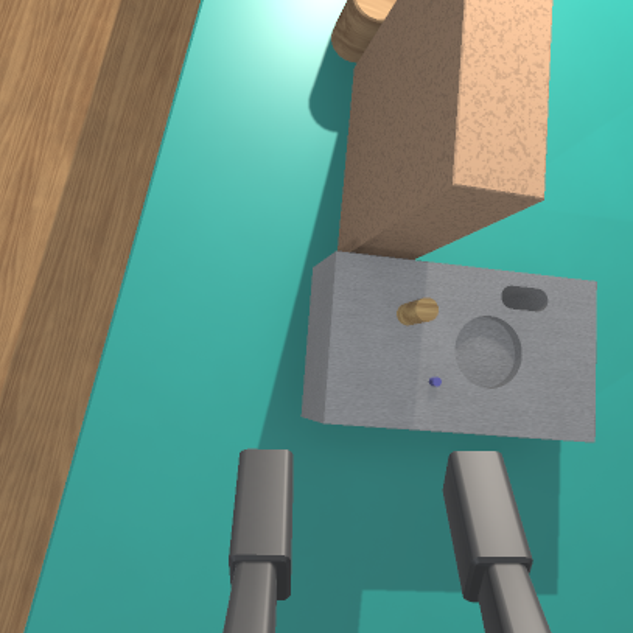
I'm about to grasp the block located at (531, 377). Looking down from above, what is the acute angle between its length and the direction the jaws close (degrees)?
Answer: 4
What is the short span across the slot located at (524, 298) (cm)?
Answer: 1.5
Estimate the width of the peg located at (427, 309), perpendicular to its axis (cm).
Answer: 1.4
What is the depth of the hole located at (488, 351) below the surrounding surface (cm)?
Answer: 1.0
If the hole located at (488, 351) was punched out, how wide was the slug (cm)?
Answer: 4.6
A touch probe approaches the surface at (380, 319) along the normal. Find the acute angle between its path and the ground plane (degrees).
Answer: 90
